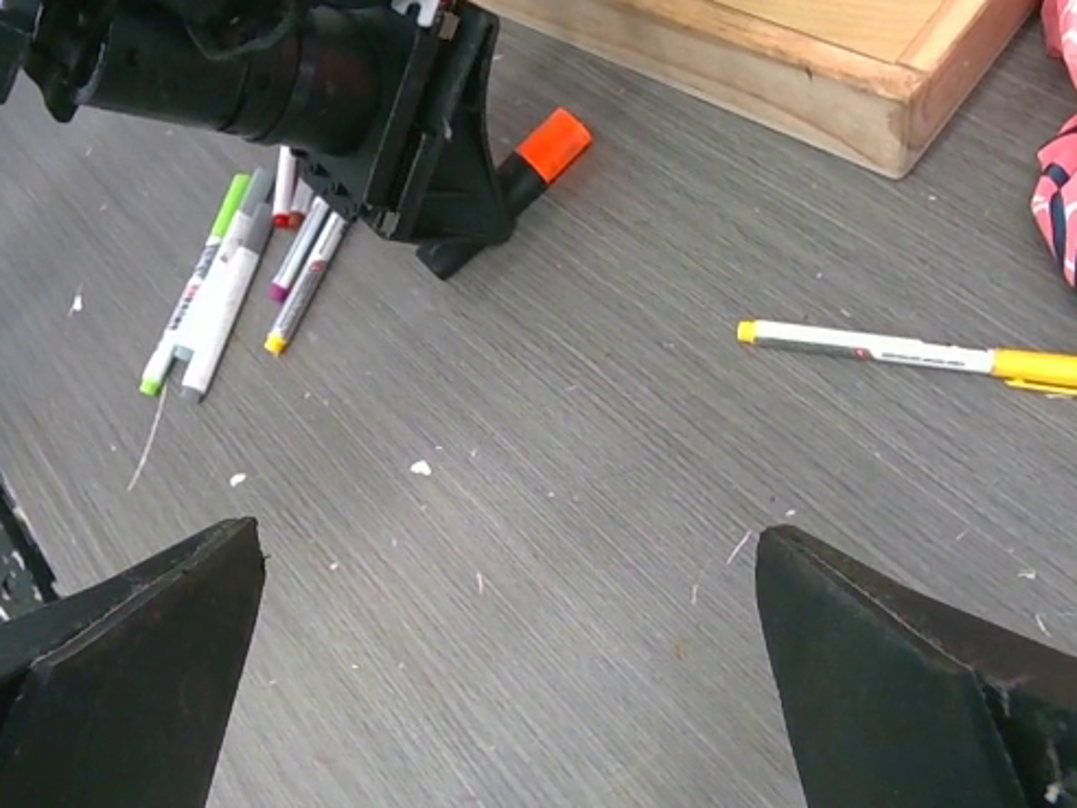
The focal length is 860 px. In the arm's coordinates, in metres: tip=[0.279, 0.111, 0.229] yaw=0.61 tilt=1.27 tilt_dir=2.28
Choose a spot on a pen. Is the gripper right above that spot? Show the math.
Pen: at (163, 358)
Where the gripper would land: (679, 678)
Offset right in the image ≈ -0.276 m
Offset up in the image ≈ 0.183 m
Image right, in the arm's axes = (cos(yaw), sin(yaw)) = (cos(0.61), sin(0.61)) = (0.820, 0.573)
Image up, in the arm's axes = (-sin(yaw), cos(yaw)) = (-0.573, 0.820)
Move = offset right × image right + offset up × image up = -0.276 × (0.820, 0.573) + 0.183 × (-0.573, 0.820) = (-0.331, -0.008) m
Goal = tip + move = (0.279, 0.111) + (-0.331, -0.008) = (-0.052, 0.103) m
Distance to move = √((-0.331)² + (-0.008)²) = 0.331 m
Lined up (within 0.02 m)? 0.331 ≥ 0.02, so no
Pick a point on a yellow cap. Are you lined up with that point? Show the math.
Yellow cap: at (1047, 373)
Where the gripper would land: (679, 678)
Offset right in the image ≈ 0.150 m
Offset up in the image ≈ 0.104 m
Image right, in the arm's axes = (cos(yaw), sin(yaw)) = (cos(0.61), sin(0.61)) = (0.820, 0.573)
Image up, in the arm's axes = (-sin(yaw), cos(yaw)) = (-0.573, 0.820)
Move = offset right × image right + offset up × image up = 0.150 × (0.820, 0.573) + 0.104 × (-0.573, 0.820) = (0.063, 0.171) m
Goal = tip + move = (0.279, 0.111) + (0.063, 0.171) = (0.342, 0.282) m
Distance to move = √(0.063² + 0.171²) = 0.182 m
Lined up (within 0.02 m)? 0.182 ≥ 0.02, so no
